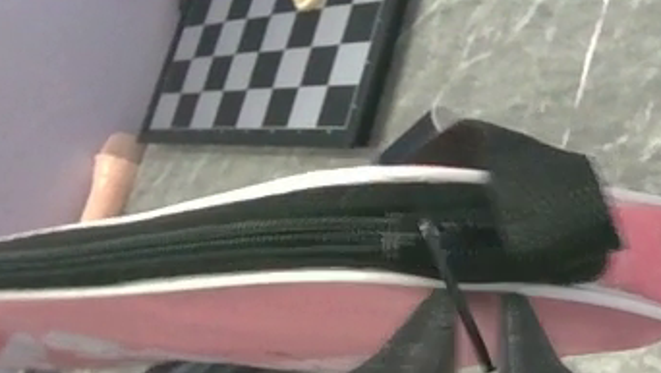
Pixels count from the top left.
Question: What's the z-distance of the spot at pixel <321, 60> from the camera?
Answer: 69 cm.

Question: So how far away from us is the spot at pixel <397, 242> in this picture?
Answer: 15 cm.

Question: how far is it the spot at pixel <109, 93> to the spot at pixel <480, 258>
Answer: 82 cm.

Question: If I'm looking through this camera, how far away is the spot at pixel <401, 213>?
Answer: 16 cm.

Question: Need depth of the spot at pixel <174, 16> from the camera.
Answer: 95 cm.

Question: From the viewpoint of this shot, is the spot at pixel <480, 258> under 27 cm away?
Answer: Yes.

